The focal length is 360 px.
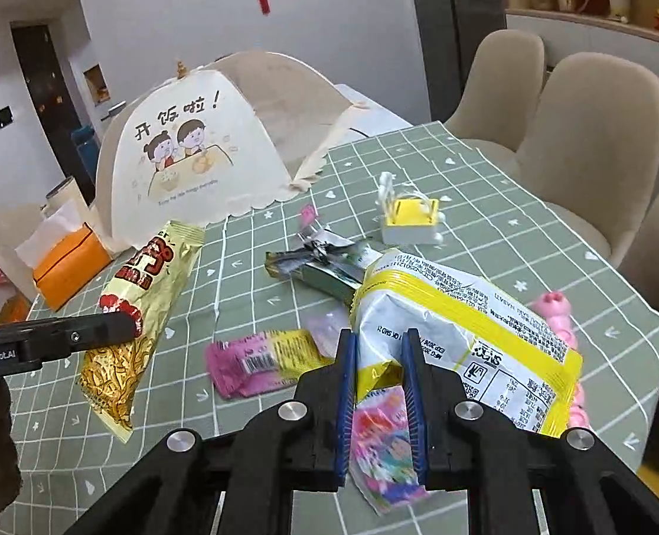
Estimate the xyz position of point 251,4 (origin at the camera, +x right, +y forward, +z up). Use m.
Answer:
(-0.462, 1.528, 1.365)

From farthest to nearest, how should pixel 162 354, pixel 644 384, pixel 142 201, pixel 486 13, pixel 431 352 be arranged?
pixel 486 13, pixel 142 201, pixel 162 354, pixel 644 384, pixel 431 352

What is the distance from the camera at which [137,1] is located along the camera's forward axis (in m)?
1.37

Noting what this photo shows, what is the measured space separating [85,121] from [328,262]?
4.41 m

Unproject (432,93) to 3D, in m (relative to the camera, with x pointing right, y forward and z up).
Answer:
(0.590, 1.925, 1.033)

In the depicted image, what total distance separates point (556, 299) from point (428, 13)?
6.185 ft

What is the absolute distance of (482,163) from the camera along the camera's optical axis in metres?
0.52

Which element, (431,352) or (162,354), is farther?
(162,354)

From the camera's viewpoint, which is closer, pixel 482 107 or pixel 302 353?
pixel 302 353

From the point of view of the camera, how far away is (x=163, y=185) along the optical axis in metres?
0.59

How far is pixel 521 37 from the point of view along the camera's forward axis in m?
0.93

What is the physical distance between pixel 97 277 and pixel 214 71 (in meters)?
0.44

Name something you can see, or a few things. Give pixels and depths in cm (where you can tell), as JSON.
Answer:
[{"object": "white mesh food cover", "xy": [187, 155]}, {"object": "small yellow box", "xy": [411, 220], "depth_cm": 40.8}, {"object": "crumpled dark green carton", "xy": [323, 267], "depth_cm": 37.8}, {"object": "orange tissue box", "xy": [62, 260], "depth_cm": 51.5}, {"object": "colourful wrapper", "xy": [382, 444], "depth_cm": 24.4}]

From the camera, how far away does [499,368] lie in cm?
11.2

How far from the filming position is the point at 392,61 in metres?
1.85

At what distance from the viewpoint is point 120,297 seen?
0.20 m

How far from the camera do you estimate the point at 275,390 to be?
0.32m

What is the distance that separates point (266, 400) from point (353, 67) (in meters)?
1.99
